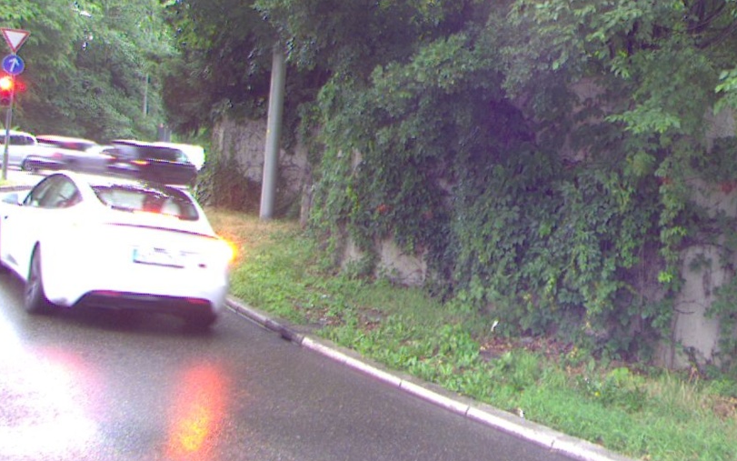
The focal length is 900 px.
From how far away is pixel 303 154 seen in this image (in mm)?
25188

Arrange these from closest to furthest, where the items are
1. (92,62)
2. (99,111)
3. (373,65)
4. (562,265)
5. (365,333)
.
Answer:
(562,265)
(365,333)
(373,65)
(99,111)
(92,62)

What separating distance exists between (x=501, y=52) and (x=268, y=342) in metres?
4.01

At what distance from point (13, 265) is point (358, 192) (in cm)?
510

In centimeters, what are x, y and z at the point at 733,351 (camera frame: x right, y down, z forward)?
(373, 120, 875)

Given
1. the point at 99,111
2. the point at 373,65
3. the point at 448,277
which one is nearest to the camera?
the point at 373,65

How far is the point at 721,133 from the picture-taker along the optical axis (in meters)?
8.88

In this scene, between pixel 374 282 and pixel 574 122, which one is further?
pixel 374 282

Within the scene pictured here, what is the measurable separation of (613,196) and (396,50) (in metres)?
3.29

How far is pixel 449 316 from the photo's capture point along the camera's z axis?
11.0m

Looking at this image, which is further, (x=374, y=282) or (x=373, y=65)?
(x=374, y=282)

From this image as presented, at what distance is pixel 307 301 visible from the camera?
12.3 metres

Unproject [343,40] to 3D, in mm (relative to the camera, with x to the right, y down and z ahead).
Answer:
(-281, -2241, 11130)

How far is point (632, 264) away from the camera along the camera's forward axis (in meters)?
8.86

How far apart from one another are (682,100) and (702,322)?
2.68 meters

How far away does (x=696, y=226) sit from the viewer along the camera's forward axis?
886cm

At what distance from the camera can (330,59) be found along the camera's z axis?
11773 millimetres

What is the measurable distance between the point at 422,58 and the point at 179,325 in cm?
384

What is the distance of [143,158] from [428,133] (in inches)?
1251

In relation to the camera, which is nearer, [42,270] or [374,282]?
[42,270]

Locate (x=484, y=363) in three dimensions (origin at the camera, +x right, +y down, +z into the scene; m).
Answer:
(1.12, 1.22, 8.52)

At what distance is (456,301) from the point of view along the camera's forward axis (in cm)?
1128

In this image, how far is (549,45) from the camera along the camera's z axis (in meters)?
7.81
